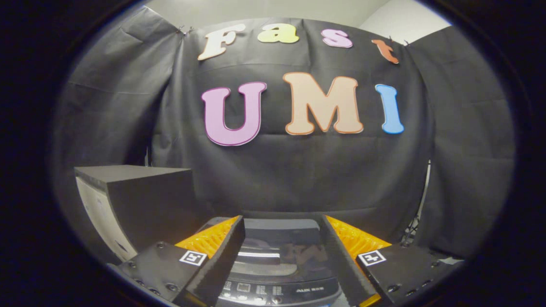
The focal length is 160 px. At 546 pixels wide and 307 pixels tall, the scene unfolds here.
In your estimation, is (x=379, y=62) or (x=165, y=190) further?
(x=379, y=62)

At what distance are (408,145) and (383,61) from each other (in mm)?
556

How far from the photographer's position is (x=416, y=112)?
1.846ft

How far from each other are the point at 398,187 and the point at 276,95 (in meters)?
0.762

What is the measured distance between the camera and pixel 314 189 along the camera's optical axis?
2.028ft

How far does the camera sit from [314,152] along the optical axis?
1.975ft

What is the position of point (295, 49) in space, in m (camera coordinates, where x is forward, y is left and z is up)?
(0.604, -0.094, 0.580)

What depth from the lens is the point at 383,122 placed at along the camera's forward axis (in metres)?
0.577

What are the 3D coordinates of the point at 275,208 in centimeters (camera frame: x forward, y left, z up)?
(64.1, -0.9, -27.0)

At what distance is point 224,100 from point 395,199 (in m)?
0.976

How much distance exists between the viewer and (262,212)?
2.127ft

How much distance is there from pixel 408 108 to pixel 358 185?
1.793ft

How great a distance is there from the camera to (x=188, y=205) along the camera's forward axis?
0.404 meters

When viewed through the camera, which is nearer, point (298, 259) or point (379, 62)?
point (298, 259)

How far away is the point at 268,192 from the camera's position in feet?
2.095

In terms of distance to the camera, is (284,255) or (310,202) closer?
(284,255)

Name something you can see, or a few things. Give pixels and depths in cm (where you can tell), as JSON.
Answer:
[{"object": "black cloth wall", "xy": [288, 179], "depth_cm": 62.5}, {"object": "black box-shaped cabinet", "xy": [138, 202]}, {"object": "small dark washing machine", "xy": [284, 285]}]

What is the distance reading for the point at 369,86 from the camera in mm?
574
